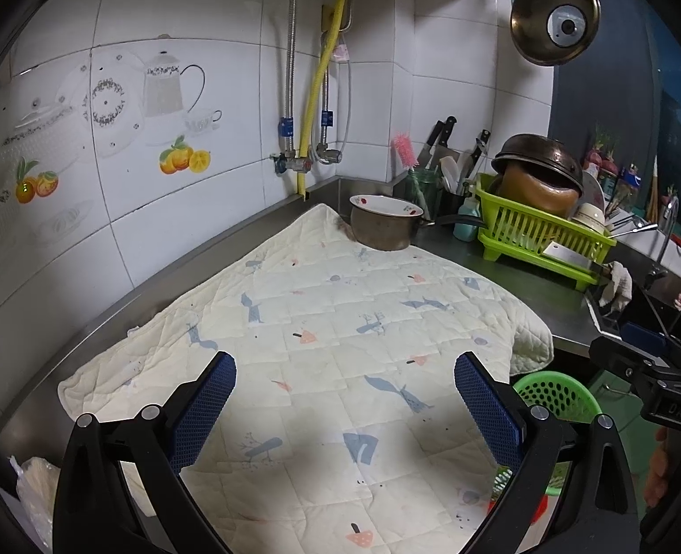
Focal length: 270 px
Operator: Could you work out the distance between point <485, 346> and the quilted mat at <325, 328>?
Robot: A string stretched from point <485, 346> to the quilted mat at <325, 328> would measure 0.269 m.
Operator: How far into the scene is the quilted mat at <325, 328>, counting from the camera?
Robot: The estimated depth of the quilted mat at <325, 328> from the camera is 0.434 m.
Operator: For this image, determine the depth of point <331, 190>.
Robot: Point <331, 190> appears at a camera distance of 0.755 m.
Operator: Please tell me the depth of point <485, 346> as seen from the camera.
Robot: The estimated depth of point <485, 346> from the camera is 0.397 m.
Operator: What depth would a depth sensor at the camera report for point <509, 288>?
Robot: The distance from the camera to point <509, 288> comes out to 0.544 m.
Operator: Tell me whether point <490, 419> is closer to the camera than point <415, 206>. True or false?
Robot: True
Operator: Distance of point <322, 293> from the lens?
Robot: Point <322, 293> lies at roughly 0.506 m from the camera.
